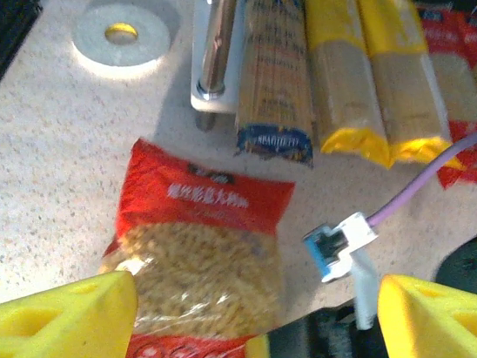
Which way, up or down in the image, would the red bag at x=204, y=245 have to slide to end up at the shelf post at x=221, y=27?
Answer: Up
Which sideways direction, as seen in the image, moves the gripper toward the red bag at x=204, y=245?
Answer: Left
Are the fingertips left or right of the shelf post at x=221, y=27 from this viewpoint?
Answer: Right
